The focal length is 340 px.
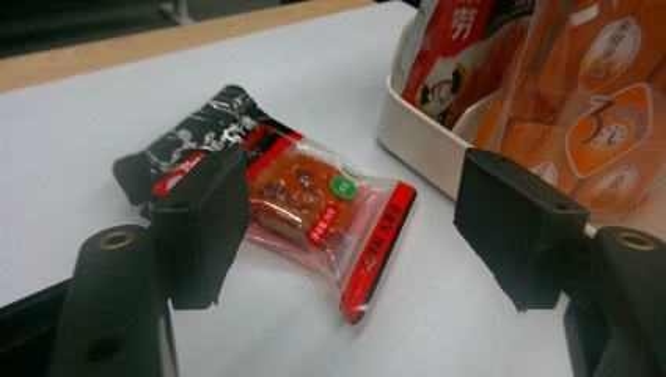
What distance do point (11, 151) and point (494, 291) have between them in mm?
297

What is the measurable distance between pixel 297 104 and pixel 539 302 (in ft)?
0.795

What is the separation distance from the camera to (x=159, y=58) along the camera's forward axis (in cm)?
28.8

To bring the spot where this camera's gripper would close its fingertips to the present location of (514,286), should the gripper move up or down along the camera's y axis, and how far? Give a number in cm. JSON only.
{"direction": "down", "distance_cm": 2.8}

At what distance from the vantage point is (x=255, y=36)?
34.6 centimetres

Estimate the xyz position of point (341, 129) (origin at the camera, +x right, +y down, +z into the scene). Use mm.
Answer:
(7, -48, 275)

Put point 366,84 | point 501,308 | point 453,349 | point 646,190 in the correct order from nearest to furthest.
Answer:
point 453,349 < point 501,308 < point 646,190 < point 366,84

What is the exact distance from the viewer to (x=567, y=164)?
212mm

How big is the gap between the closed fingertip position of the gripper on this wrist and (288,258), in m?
0.098

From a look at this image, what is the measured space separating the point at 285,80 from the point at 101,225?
0.619 feet

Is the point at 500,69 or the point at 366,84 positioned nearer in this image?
the point at 500,69

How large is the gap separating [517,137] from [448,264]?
8.7 cm

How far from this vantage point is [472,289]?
20.1cm

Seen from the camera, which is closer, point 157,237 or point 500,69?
point 157,237

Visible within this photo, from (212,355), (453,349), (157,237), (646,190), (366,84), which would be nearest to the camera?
(157,237)

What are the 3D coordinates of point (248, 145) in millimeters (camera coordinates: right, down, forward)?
(-56, -29, 228)

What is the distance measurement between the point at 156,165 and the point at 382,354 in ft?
0.520

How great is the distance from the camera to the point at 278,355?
156 millimetres

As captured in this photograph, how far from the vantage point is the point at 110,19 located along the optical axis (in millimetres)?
1529

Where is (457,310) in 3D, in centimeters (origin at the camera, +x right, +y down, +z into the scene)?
(7.0, 6.8, 19.0)

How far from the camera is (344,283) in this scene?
16.9 centimetres

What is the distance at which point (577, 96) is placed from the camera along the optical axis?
0.184m

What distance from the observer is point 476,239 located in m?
0.092

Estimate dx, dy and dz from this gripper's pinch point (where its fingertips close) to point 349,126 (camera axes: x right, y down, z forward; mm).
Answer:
(9, -46, 172)

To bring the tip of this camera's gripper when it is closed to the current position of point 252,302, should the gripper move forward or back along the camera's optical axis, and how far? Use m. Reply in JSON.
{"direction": "forward", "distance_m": 0.062}

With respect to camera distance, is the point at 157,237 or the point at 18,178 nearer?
the point at 157,237

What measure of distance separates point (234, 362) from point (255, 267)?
0.047 meters
